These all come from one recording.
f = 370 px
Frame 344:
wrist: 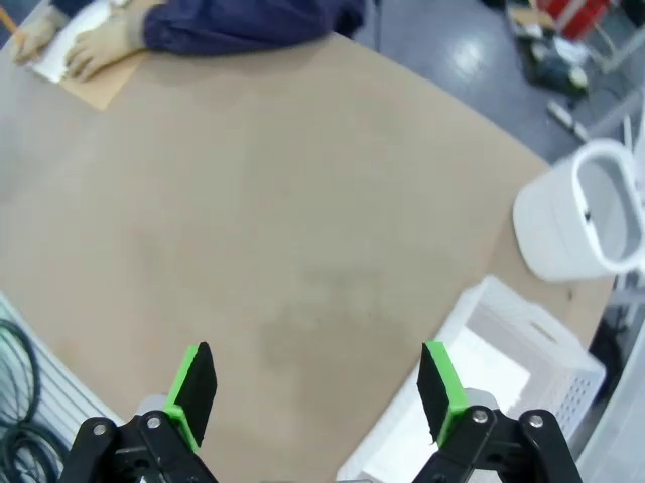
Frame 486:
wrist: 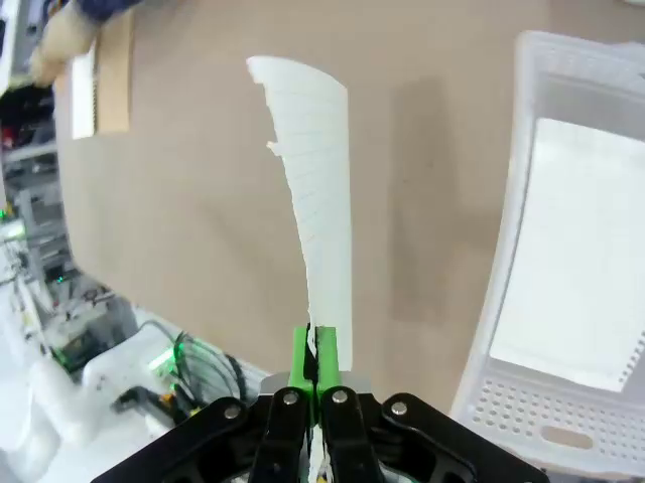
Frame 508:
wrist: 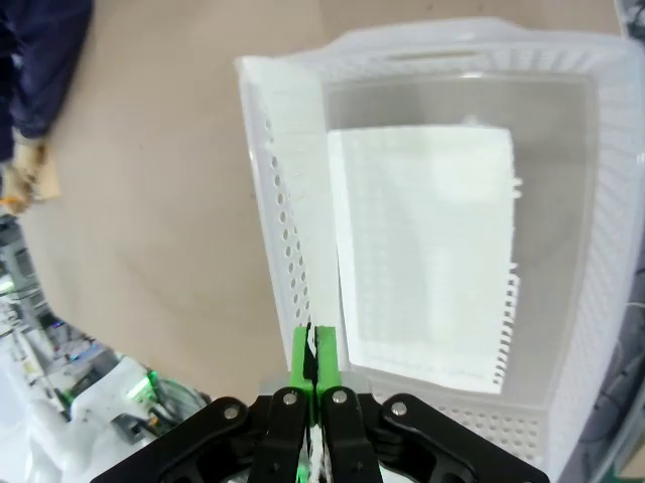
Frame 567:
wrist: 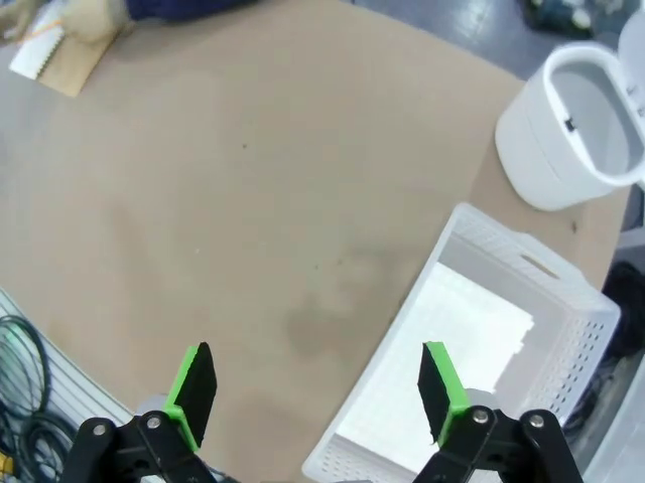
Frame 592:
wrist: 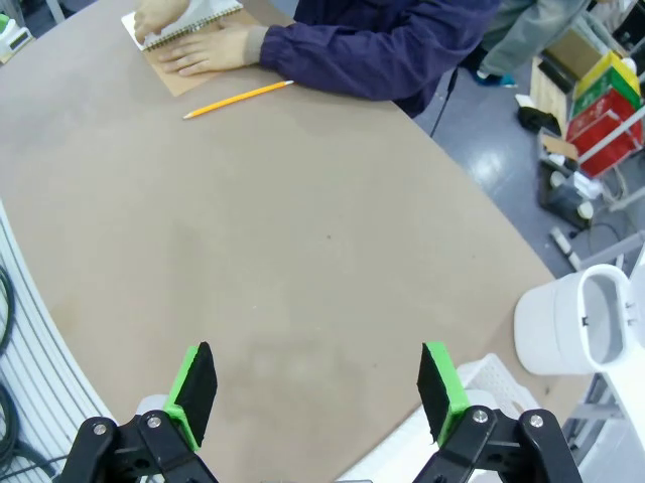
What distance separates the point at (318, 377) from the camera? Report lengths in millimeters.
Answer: 416 millimetres.
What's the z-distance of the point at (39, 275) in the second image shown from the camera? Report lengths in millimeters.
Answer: 1954 millimetres.
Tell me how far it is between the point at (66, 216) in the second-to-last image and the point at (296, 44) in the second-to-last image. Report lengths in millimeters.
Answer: 387 millimetres.
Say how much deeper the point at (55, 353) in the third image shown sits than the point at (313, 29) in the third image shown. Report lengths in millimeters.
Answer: 1917 millimetres.
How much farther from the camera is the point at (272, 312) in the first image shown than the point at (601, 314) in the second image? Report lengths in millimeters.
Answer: 175 millimetres.
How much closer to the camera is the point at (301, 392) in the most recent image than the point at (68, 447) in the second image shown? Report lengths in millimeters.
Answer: 214 millimetres.
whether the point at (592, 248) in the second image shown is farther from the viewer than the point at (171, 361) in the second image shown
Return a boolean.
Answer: False
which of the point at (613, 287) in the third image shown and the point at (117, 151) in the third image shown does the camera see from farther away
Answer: The point at (117, 151) in the third image shown.
